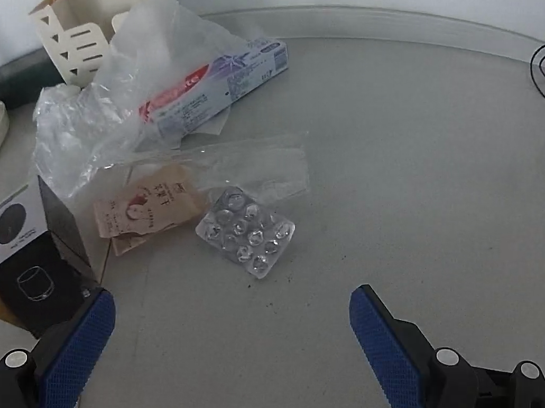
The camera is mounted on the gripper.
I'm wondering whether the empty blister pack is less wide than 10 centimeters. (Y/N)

Y

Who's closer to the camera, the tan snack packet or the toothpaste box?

The tan snack packet

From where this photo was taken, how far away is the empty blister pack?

About 29.5 centimeters

